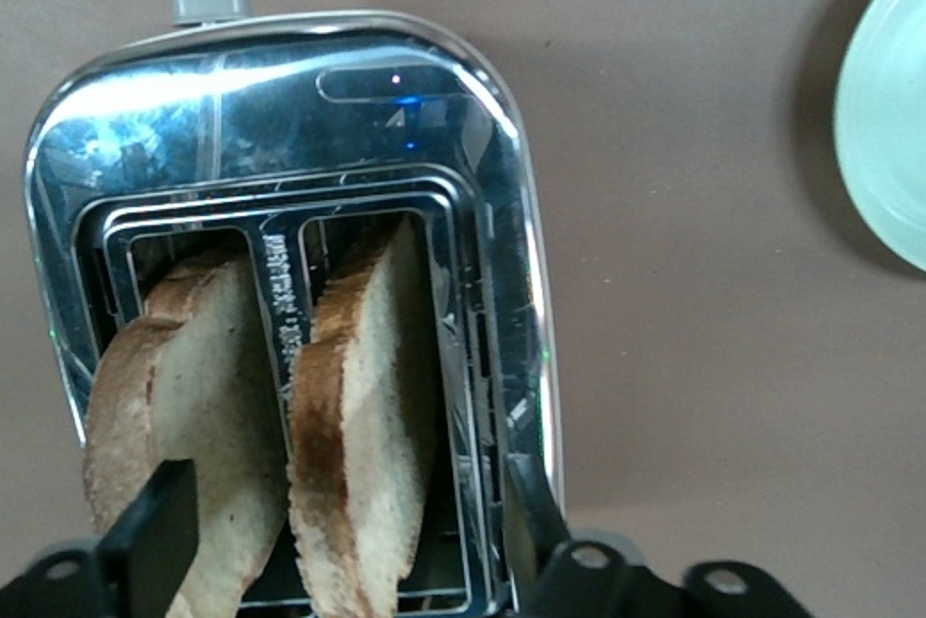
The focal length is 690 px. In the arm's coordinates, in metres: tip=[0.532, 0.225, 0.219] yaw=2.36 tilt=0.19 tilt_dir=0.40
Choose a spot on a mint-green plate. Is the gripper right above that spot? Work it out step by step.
Mint-green plate: pixel (907, 129)
Spot straight below the gripper: (357, 456)
Offset right in the image ≈ 0.257 m
Offset up in the image ≈ 0.052 m
Image right, in the arm's axes = (cos(yaw), sin(yaw)) = (cos(2.36), sin(2.36)) = (-0.710, 0.704)
Image up, in the arm's axes = (-sin(yaw), cos(yaw)) = (-0.704, -0.710)
Move = offset right × image right + offset up × image up = 0.257 × (-0.710, 0.704) + 0.052 × (-0.704, -0.710) = (-0.219, 0.144) m
Goal = tip + move = (0.532, 0.225) + (-0.219, 0.144) = (0.313, 0.369) m
Distance to move = √((-0.219)² + 0.144²) = 0.262 m
Lined up (within 0.02 m)? 0.262 ≥ 0.02, so no
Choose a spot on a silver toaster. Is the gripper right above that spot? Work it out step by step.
Silver toaster: pixel (266, 91)
Spot straight below the gripper: (357, 456)
Offset right in the image ≈ -0.025 m
Offset up in the image ≈ 0.089 m
Image right, in the arm's axes = (cos(yaw), sin(yaw)) = (cos(2.36), sin(2.36)) = (-0.710, 0.704)
Image up, in the arm's axes = (-sin(yaw), cos(yaw)) = (-0.704, -0.710)
Move = offset right × image right + offset up × image up = -0.025 × (-0.710, 0.704) + 0.089 × (-0.704, -0.710) = (-0.045, -0.081) m
Goal = tip + move = (0.532, 0.225) + (-0.045, -0.081) = (0.487, 0.144) m
Distance to move = √((-0.045)² + (-0.081)²) = 0.093 m
Lined up (within 0.02 m)? 0.093 ≥ 0.02, so no
